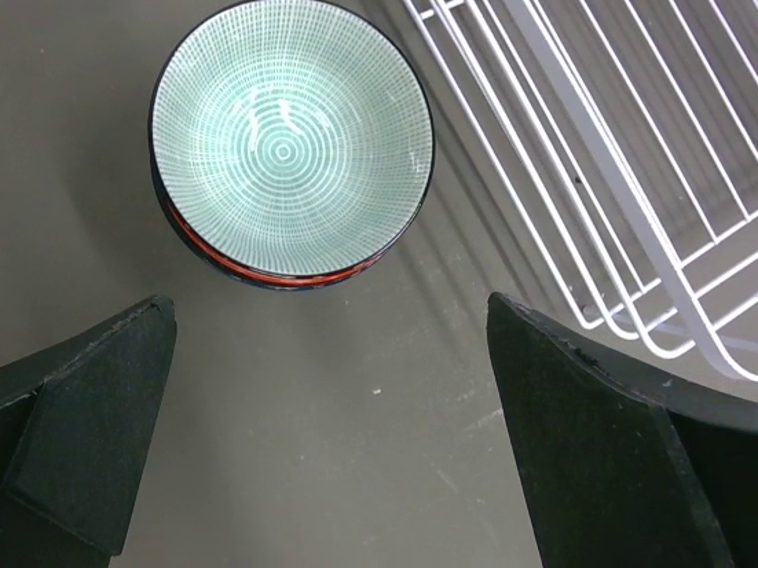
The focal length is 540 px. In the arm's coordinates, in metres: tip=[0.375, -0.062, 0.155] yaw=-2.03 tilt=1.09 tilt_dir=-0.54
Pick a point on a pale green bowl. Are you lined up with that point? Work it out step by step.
Pale green bowl: pixel (292, 128)
Where the gripper would land if lowered vertically: (289, 329)
Error right in the picture ≈ -0.004 m
Error up in the picture ≈ 0.085 m
Picture right, in the arm's axes = (cos(yaw), sin(yaw)) = (cos(-2.03), sin(-2.03)) = (-0.443, -0.896)
Picture up, in the arm's axes = (-sin(yaw), cos(yaw)) = (0.896, -0.443)
Move = error right · picture right + error up · picture up = -0.004 · (-0.443, -0.896) + 0.085 · (0.896, -0.443) = (0.078, -0.034) m
New position = tip + move = (0.375, -0.062) + (0.078, -0.034) = (0.453, -0.096) m
Distance to move = √(0.078² + (-0.034)²) = 0.085 m
Lined up (within 0.02 m)? 0.085 ≥ 0.02, so no
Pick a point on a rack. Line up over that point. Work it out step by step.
Rack: pixel (594, 52)
Where the gripper would land if lowered vertically: (289, 329)
Error right in the picture ≈ 0.182 m
Error up in the picture ≈ 0.166 m
Picture right, in the arm's axes = (cos(yaw), sin(yaw)) = (cos(-2.03), sin(-2.03)) = (-0.443, -0.896)
Picture up, in the arm's axes = (-sin(yaw), cos(yaw)) = (0.896, -0.443)
Move = error right · picture right + error up · picture up = 0.182 · (-0.443, -0.896) + 0.166 · (0.896, -0.443) = (0.068, -0.237) m
New position = tip + move = (0.375, -0.062) + (0.068, -0.237) = (0.443, -0.299) m
Distance to move = √(0.068² + (-0.237)²) = 0.247 m
Lined up to begin with (within 0.02 m)? 0.247 ≥ 0.02, so no
